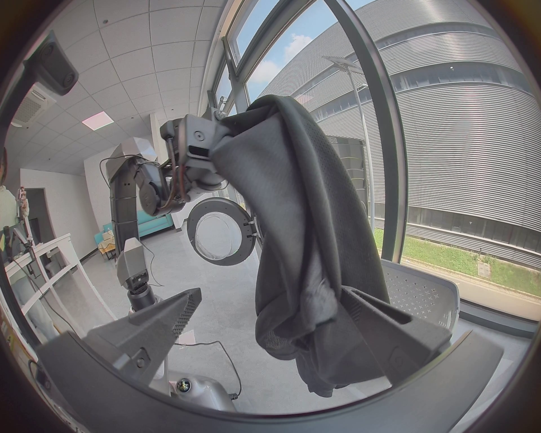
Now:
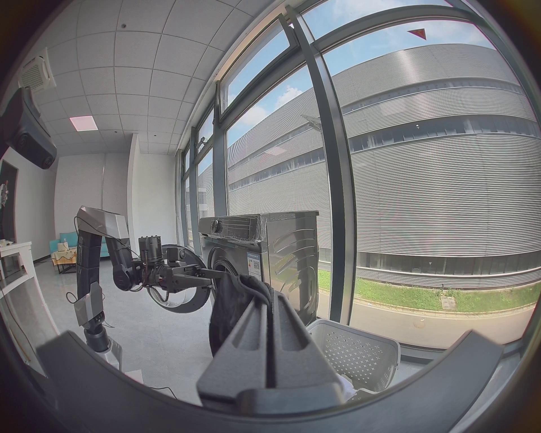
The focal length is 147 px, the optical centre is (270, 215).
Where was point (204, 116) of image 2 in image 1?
[217, 76]
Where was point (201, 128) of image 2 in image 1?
[217, 89]
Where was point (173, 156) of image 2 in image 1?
hidden
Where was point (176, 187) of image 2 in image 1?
hidden
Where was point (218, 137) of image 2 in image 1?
[238, 91]
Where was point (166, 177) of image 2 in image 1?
hidden
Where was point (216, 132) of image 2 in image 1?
[235, 86]
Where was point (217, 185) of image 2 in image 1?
hidden
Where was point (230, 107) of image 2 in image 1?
[244, 57]
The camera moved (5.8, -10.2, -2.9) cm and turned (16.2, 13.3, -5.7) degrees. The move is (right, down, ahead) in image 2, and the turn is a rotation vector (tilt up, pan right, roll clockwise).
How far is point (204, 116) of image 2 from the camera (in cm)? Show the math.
Match in image 1: (217, 76)
Lens distortion: too large to triangulate
Estimated depth ≈ 248.4 cm
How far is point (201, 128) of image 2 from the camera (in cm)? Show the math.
Match in image 1: (217, 89)
Lens distortion: too large to triangulate
Estimated depth ≈ 271.6 cm
